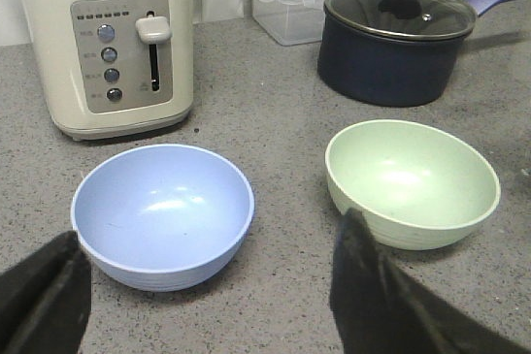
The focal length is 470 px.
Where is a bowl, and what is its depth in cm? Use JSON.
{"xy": [424, 189], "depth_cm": 43.5}
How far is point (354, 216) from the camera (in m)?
0.110
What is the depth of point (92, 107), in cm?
45.1
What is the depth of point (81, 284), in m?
0.103
